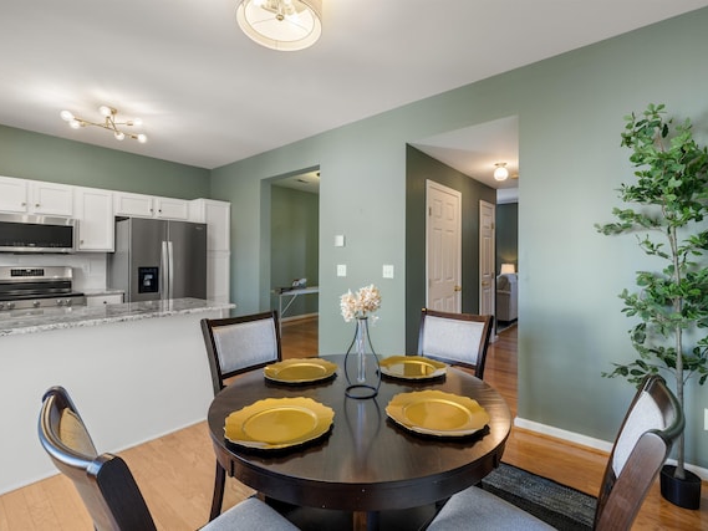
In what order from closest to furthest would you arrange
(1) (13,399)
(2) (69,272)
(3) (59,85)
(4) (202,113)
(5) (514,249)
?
1. (1) (13,399)
2. (3) (59,85)
3. (4) (202,113)
4. (2) (69,272)
5. (5) (514,249)

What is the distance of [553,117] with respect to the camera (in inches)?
97.0

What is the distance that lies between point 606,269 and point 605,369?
2.14 feet

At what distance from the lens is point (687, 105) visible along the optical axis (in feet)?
6.55

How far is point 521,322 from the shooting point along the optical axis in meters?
2.60

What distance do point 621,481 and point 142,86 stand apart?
373 cm

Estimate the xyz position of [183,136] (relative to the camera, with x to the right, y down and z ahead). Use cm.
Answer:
(-195, -148, 411)

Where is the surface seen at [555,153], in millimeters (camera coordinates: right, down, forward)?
(1414, -783, 2449)

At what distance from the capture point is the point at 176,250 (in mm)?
4472

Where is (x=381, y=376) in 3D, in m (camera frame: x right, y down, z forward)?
(0.12, 0.48, 1.52)

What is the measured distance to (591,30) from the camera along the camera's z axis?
7.13 ft

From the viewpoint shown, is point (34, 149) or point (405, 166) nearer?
point (405, 166)

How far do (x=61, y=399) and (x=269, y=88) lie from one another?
275cm

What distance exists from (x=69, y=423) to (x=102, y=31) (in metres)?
2.48

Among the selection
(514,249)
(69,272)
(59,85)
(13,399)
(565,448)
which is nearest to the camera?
(13,399)

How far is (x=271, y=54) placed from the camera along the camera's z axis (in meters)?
2.48

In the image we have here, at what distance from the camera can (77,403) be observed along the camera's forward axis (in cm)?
210

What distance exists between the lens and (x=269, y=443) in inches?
37.3

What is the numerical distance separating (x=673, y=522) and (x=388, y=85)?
10.5 ft

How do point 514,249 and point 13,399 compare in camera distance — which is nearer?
point 13,399

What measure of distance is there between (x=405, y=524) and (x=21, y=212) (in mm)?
4519

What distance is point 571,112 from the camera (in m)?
2.38

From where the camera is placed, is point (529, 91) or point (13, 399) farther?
point (529, 91)
